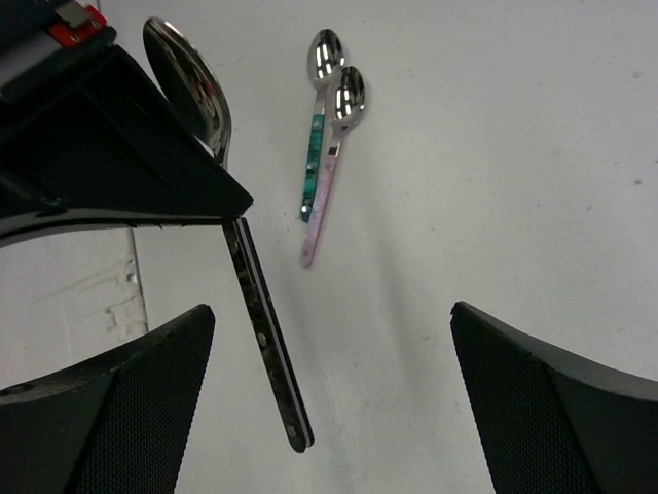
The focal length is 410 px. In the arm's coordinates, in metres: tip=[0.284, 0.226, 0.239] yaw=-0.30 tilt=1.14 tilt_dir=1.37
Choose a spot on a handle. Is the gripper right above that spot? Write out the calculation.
Handle: at (236, 232)
Where the gripper would land: (389, 334)
Offset right in the image ~ -0.052 m
Offset up in the image ~ 0.037 m
Image right, in the arm's axes = (cos(yaw), sin(yaw)) = (cos(-0.30), sin(-0.30)) = (0.955, -0.296)
Image up, in the arm's axes = (-sin(yaw), cos(yaw)) = (0.296, 0.955)
Move = offset right * image right + offset up * image up = -0.052 * (0.955, -0.296) + 0.037 * (0.296, 0.955) = (-0.039, 0.051) m
New position = tip + move = (0.284, 0.226) + (-0.039, 0.051) = (0.245, 0.277) m
Length of the move = sqrt((-0.039)**2 + 0.051**2) = 0.064 m
Lined up (within 0.02 m)? 0.064 >= 0.02, so no
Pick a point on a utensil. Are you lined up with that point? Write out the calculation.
Utensil: at (190, 86)
Where the gripper would land: (389, 334)
Offset right in the image ~ -0.068 m
Offset up in the image ~ 0.100 m
Image right, in the arm's axes = (cos(yaw), sin(yaw)) = (cos(-0.30), sin(-0.30)) = (0.955, -0.296)
Image up, in the arm's axes = (-sin(yaw), cos(yaw)) = (0.296, 0.955)
Move = offset right * image right + offset up * image up = -0.068 * (0.955, -0.296) + 0.100 * (0.296, 0.955) = (-0.035, 0.116) m
New position = tip + move = (0.284, 0.226) + (-0.035, 0.116) = (0.249, 0.342) m
Length of the move = sqrt((-0.035)**2 + 0.116**2) = 0.121 m
Lined up (within 0.02 m)? 0.121 >= 0.02, so no
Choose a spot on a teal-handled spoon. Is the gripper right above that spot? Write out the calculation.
Teal-handled spoon: at (325, 64)
Where the gripper would land: (389, 334)
Offset right in the image ~ -0.056 m
Offset up in the image ~ 0.279 m
Image right, in the arm's axes = (cos(yaw), sin(yaw)) = (cos(-0.30), sin(-0.30)) = (0.955, -0.296)
Image up, in the arm's axes = (-sin(yaw), cos(yaw)) = (0.296, 0.955)
Move = offset right * image right + offset up * image up = -0.056 * (0.955, -0.296) + 0.279 * (0.296, 0.955) = (0.029, 0.283) m
New position = tip + move = (0.284, 0.226) + (0.029, 0.283) = (0.313, 0.509) m
Length of the move = sqrt(0.029**2 + 0.283**2) = 0.284 m
Lined up (within 0.02 m)? 0.284 >= 0.02, so no
